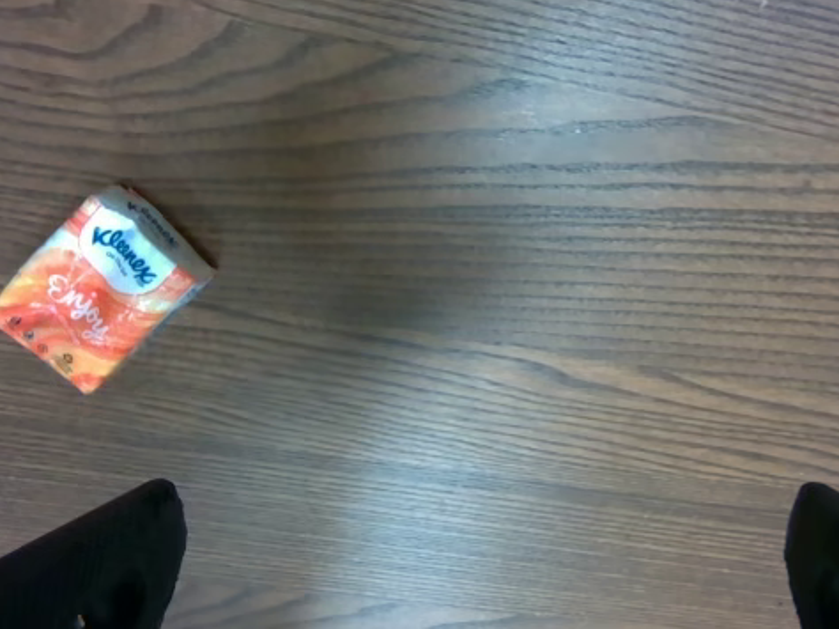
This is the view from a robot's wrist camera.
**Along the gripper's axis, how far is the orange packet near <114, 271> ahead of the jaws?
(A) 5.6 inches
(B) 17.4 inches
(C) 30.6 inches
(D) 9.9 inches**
(A)

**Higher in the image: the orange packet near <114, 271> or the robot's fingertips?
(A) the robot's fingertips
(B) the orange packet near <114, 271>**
(B)

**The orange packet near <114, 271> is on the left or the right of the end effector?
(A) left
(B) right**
(A)

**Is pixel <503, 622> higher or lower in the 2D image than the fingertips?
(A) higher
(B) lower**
(B)

